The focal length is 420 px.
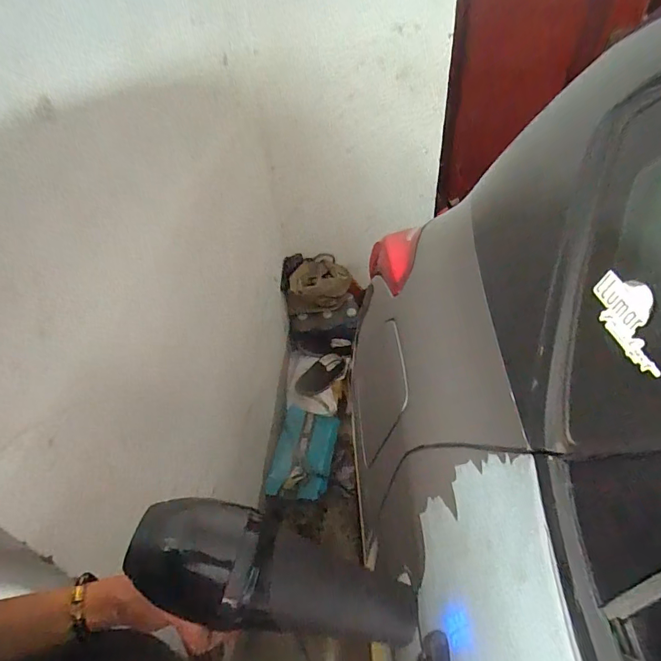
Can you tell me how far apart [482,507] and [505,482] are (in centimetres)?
3.5

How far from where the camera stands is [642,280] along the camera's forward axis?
31.3cm

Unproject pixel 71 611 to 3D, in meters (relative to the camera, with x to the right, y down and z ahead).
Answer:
(-0.223, 0.241, 0.361)

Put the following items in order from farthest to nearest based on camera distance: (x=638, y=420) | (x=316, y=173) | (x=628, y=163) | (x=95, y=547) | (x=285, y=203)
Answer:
1. (x=285, y=203)
2. (x=316, y=173)
3. (x=95, y=547)
4. (x=628, y=163)
5. (x=638, y=420)

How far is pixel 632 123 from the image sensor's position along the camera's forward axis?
353mm

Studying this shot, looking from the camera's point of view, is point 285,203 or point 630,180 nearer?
point 630,180

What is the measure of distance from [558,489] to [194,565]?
0.960ft

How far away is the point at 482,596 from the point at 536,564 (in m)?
0.06

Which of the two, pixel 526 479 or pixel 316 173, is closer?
pixel 526 479

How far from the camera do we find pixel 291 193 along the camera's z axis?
1508 mm

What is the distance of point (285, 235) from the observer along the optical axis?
1697 mm

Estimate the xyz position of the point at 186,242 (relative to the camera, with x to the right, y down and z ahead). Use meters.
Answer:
(-0.238, -0.146, 0.698)

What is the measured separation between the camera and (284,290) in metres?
1.62

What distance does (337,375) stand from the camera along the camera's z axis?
5.179 ft

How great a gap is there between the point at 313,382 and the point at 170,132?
99.3cm

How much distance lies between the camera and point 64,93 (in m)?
0.52

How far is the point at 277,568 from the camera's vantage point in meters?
0.33

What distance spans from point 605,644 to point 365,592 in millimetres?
168

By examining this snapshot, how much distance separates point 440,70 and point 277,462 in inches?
51.98

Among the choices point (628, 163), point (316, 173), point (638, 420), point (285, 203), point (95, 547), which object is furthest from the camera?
point (285, 203)

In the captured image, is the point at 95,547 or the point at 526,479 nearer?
the point at 526,479

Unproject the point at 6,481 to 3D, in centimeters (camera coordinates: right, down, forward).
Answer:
(-29.9, 13.9, 38.8)

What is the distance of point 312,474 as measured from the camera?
4.527 ft
